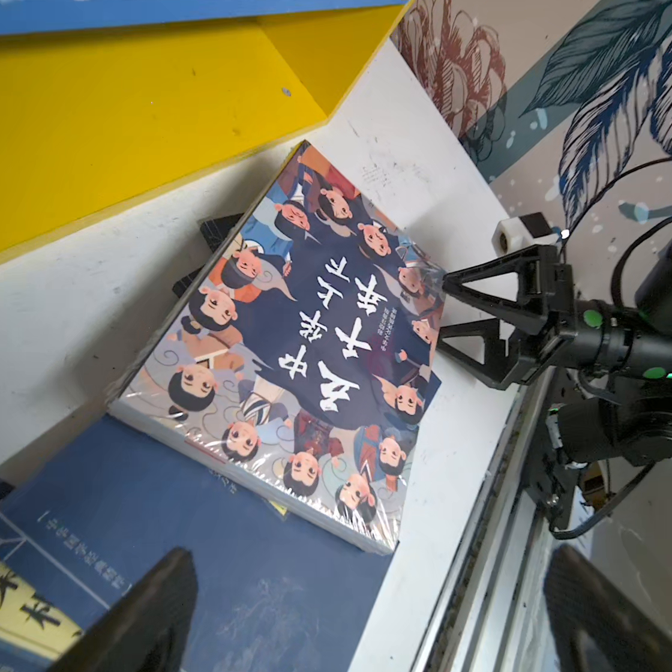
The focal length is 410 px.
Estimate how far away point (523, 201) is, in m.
0.676
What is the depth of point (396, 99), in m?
0.544
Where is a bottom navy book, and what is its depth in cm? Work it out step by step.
Position in the image: (122, 500)
Edges: (12, 493), (349, 661)
Size in the image = sqrt((349 - 12)^2 + (661 - 493)^2) = 377 px
Real size ≈ 18.7 cm
Distance from the camera = focal length * real size / size in the image = 410 * 18.7 / 377 = 20.3 cm
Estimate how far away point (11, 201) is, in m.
0.215
